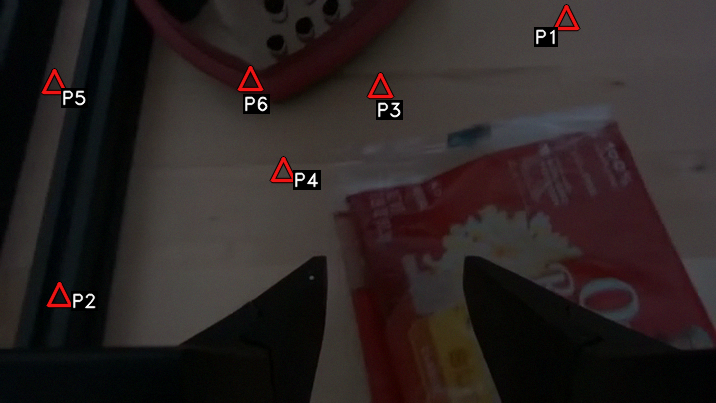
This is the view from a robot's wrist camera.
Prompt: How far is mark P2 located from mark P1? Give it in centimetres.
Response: 26.7 centimeters.

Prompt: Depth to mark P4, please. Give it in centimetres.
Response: 17.0 centimeters.

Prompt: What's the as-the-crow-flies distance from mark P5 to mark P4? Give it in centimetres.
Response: 13.0 centimeters.

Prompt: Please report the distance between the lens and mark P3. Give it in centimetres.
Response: 18.0 centimeters.

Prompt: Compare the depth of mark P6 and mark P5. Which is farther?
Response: Mark P5.

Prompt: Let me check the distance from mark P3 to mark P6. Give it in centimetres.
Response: 6.3 centimeters.

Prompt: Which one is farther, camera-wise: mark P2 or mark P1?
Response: Mark P1.

